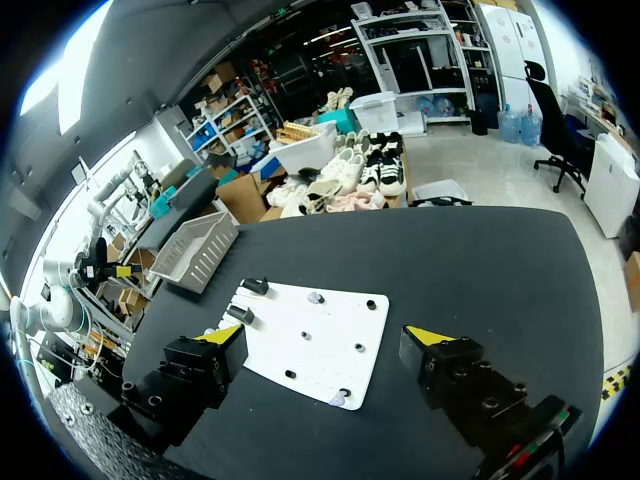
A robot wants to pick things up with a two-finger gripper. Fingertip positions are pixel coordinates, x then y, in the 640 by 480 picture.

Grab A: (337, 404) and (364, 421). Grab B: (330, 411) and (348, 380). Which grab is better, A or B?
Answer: B

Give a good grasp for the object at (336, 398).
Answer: [[330, 390], [356, 406]]

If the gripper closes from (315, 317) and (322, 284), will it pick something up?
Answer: Yes

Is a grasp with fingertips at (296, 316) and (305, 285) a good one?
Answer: No

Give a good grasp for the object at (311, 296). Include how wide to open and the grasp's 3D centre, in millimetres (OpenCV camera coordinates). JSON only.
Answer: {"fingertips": [[297, 307], [337, 292]], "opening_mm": 67, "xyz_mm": [-11, 74, 311]}

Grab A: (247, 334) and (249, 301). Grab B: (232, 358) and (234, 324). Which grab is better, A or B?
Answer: A

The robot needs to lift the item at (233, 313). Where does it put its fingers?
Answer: [[236, 327], [246, 304]]

